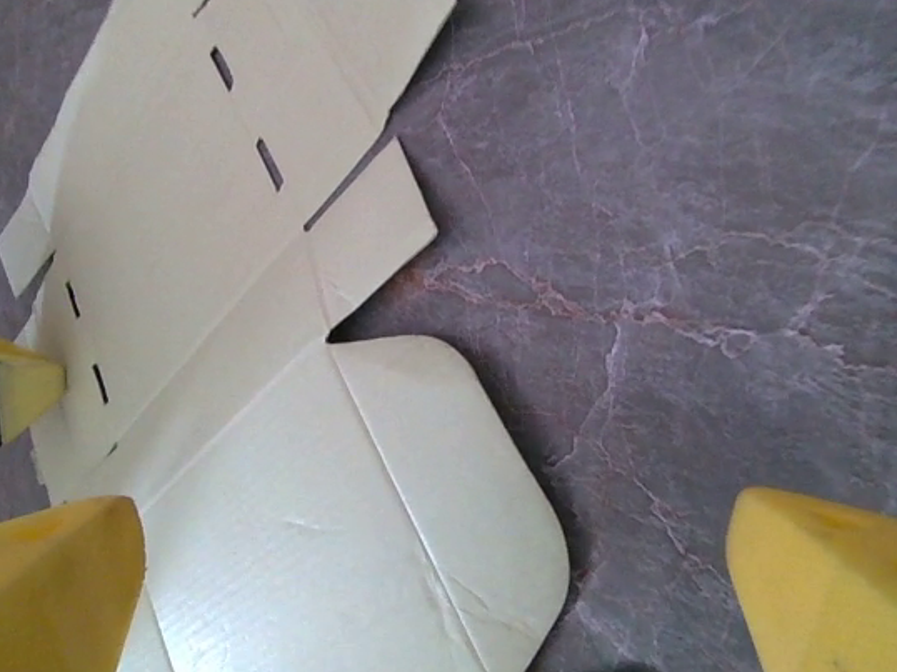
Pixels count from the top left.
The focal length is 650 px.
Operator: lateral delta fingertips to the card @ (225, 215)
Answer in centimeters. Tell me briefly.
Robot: Something like 7.3 centimeters to the left.
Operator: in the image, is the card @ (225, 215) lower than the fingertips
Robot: No.
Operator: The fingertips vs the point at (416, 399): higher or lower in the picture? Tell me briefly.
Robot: In the picture, the fingertips appear lower than the point at (416, 399).
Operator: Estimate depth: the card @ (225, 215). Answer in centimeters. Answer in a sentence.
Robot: I'd estimate 23.1 centimeters.
